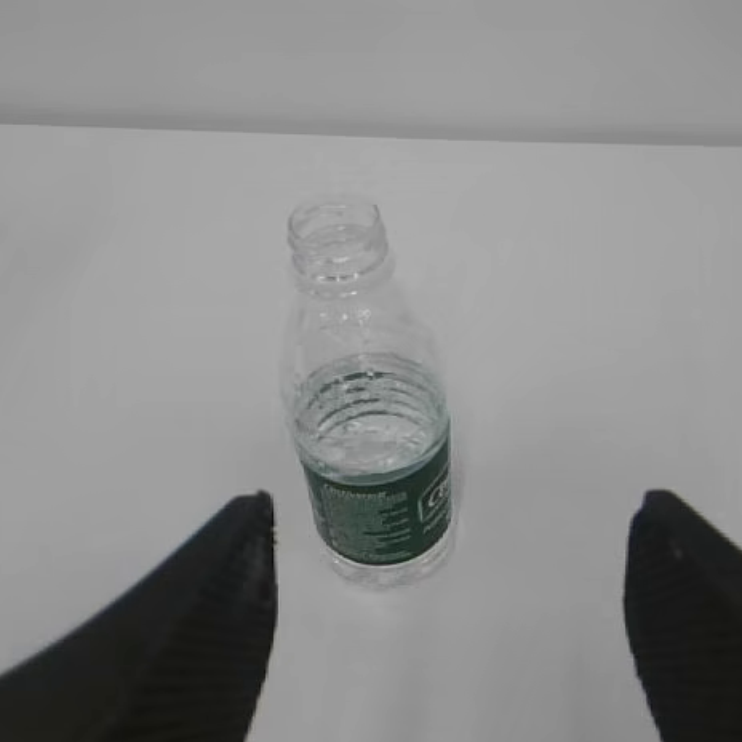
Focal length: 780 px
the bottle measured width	0.054 meters
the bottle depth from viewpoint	0.263 meters
